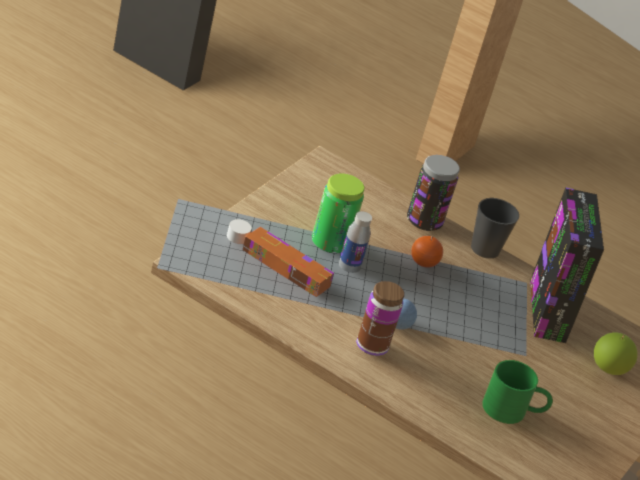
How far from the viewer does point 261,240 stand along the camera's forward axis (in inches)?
122.36

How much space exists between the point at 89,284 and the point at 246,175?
65.3cm

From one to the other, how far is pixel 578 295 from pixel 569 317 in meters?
0.054

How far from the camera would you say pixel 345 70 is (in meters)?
4.932

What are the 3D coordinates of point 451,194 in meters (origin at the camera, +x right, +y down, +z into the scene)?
(0.257, -0.089, 3.261)

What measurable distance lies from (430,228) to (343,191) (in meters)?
0.270

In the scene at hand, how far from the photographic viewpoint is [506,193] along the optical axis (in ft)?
15.118

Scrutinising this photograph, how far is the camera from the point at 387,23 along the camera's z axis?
17.074 ft

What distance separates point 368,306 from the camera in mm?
2928

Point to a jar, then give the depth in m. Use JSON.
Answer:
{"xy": [337, 212], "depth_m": 3.116}

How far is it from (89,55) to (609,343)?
2.154m

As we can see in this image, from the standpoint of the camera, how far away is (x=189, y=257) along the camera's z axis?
308.0 cm

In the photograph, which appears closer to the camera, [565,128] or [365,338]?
[365,338]

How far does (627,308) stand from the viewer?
4314 mm

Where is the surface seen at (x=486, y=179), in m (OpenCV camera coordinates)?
(0.464, -0.168, 4.641)

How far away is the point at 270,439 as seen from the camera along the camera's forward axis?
12.003ft

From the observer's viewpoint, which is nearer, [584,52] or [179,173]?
[179,173]

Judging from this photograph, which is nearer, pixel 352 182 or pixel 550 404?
pixel 550 404
